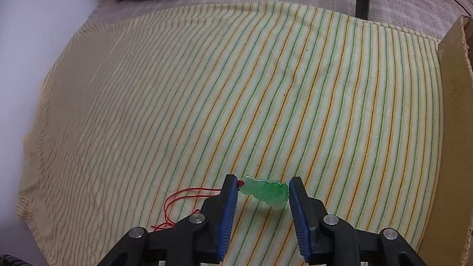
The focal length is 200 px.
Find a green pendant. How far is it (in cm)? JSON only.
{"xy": [265, 189], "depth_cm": 13.2}
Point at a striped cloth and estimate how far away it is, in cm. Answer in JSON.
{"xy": [226, 96], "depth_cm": 17.3}
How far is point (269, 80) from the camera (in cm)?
17.3
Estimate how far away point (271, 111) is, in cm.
16.2
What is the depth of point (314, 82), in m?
0.166
